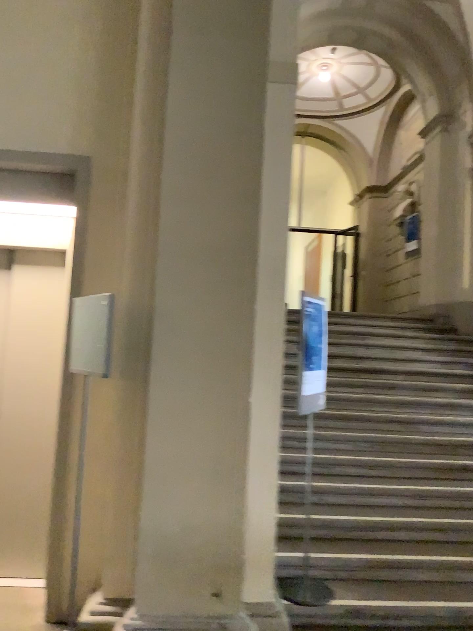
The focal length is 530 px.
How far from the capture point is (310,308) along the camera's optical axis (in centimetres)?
325

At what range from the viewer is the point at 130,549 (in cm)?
272

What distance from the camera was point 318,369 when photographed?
10.9 feet

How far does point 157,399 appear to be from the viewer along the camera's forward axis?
2684mm

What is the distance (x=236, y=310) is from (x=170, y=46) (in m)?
1.48

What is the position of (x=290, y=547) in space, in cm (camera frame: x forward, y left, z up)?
(344, -36, -156)

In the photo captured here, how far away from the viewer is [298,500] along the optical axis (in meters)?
3.83

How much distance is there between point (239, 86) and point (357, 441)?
3.29 metres

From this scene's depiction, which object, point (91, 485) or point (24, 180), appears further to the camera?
point (24, 180)

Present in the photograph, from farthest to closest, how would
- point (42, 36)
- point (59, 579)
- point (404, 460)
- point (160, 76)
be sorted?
1. point (404, 460)
2. point (42, 36)
3. point (160, 76)
4. point (59, 579)

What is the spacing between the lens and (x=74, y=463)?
274 centimetres

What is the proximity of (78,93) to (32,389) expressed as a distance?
6.36ft

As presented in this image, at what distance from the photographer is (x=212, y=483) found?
2.66m

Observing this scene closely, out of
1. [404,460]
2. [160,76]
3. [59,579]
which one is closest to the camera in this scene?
[59,579]

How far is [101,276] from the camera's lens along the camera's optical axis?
122 inches

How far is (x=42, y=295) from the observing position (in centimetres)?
361

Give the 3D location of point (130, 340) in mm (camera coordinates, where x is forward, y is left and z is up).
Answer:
(2838, 567, -170)

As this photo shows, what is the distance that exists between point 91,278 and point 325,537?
2312 millimetres

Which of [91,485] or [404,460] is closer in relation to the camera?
[91,485]

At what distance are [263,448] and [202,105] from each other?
1.86 meters

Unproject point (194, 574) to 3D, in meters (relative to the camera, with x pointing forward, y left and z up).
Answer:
(2.62, 0.20, -1.32)

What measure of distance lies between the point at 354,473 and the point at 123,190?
290 centimetres

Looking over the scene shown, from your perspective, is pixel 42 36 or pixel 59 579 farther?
pixel 42 36
